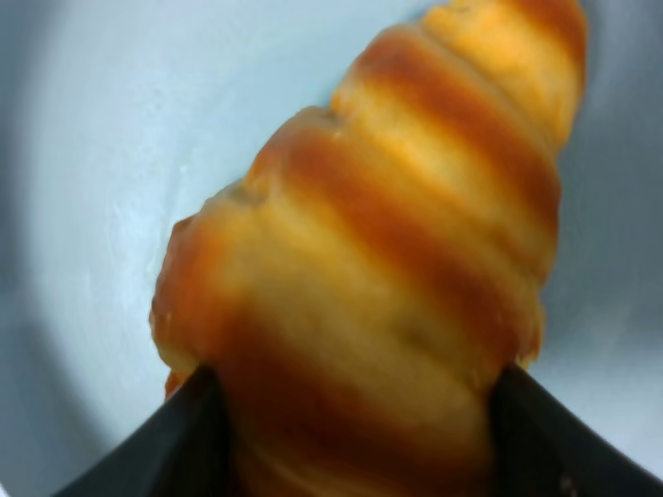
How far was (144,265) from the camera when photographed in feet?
0.511

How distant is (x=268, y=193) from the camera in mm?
106

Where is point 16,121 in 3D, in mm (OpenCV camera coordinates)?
(-71, -29, 140)

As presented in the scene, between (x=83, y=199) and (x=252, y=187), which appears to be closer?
(x=252, y=187)

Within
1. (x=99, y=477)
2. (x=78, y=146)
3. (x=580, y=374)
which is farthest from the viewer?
(x=580, y=374)

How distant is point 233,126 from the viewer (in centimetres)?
15.2

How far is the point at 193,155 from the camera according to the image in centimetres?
15.2

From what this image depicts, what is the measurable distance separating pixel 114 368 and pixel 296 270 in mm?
81

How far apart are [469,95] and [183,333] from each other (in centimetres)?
6.4

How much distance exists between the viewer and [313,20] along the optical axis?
0.147m

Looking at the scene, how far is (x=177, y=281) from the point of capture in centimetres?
10.7

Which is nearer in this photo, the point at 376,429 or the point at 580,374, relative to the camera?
the point at 376,429

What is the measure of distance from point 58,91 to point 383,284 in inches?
3.63

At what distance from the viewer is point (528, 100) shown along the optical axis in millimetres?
118

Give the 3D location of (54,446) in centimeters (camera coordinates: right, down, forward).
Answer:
(-6.7, 4.6, 15.0)

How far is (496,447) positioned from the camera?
103 millimetres

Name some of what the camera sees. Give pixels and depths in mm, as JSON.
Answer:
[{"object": "croissant", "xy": [385, 249], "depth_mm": 101}, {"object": "plate", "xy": [98, 155], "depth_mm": 149}]
